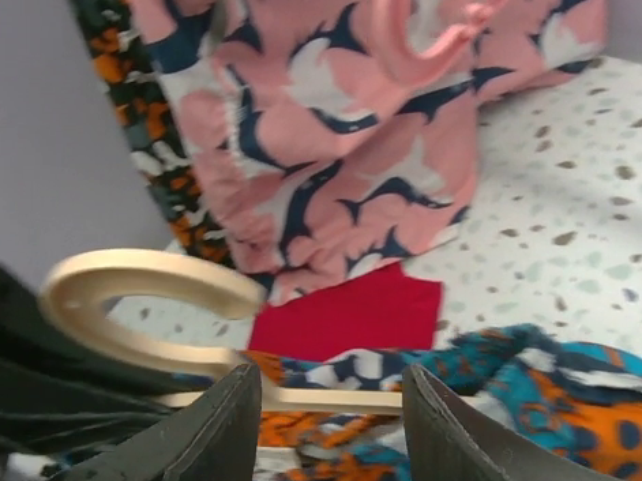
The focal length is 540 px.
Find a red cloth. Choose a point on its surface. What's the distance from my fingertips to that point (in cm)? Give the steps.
Where the fingertips would meet: pixel (328, 372), depth ≈ 14.9 cm
Red cloth: pixel (385, 307), depth ≈ 60.7 cm
Forward = object depth - fingertip depth = 60.7 - 14.9 = 45.8 cm
Right of the fingertips ≈ 5.9 cm
Down from the fingertips ≈ -1.9 cm
Total distance = √(forward² + right² + down²) = √(45.8² + 5.9² + (-1.9)²) = 46.2 cm
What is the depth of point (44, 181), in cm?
68.0
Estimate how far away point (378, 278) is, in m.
0.625
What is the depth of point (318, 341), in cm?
61.7
